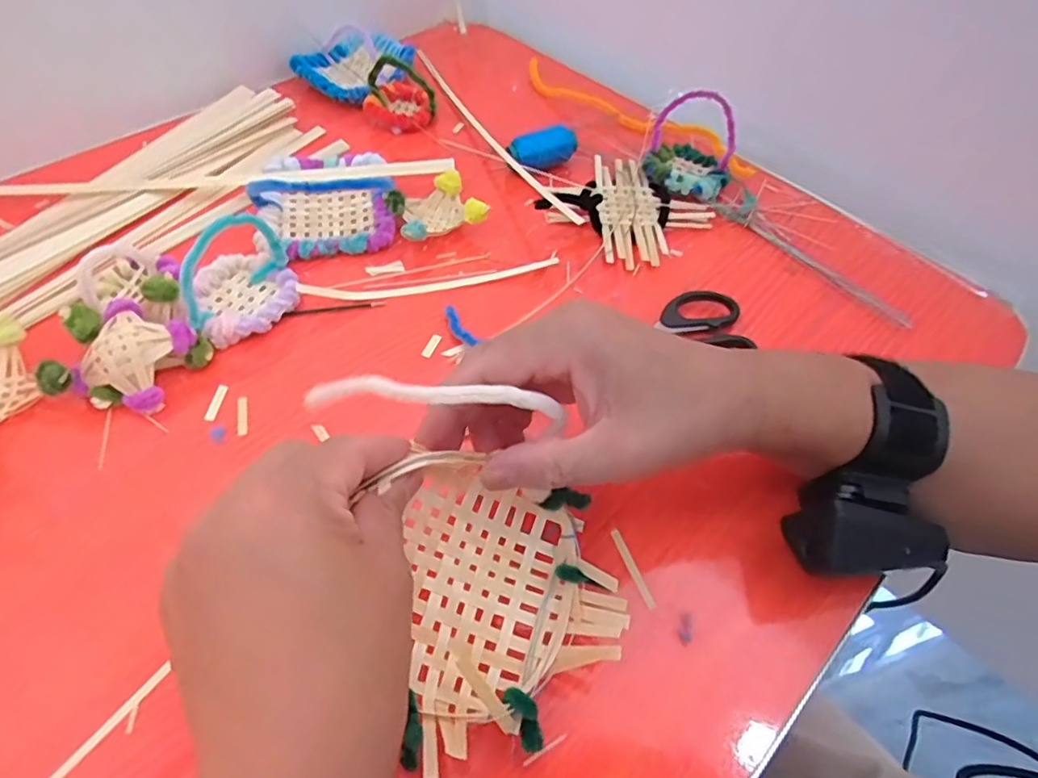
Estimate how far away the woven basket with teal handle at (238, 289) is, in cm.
35.5
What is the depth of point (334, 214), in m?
0.388
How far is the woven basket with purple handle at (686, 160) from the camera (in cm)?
45.7
